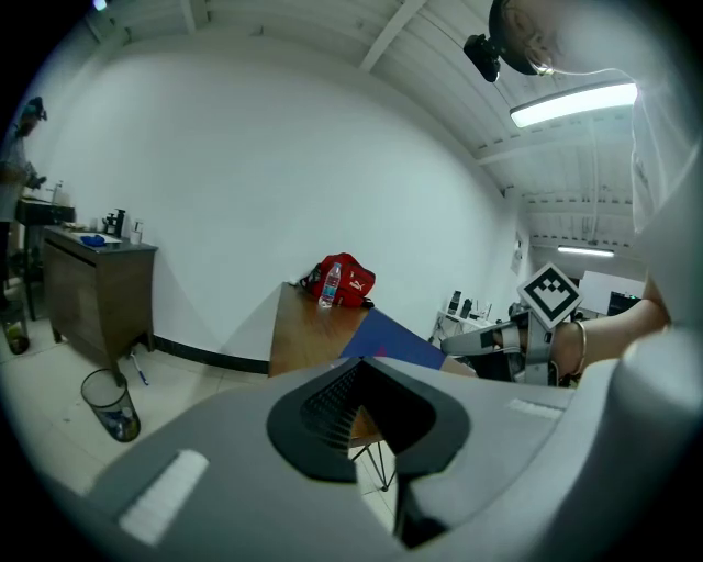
i need the depth for the surface at (469, 146)
In m, please. Round it. Digits only.
=> 1.4
Is distance camera to the surface at (250, 229) smaller than 0.5 metres?
=> No.
Please identify which of the surface at (489, 229) and the surface at (322, 308) is nearest the camera.
=> surface at (322, 308)
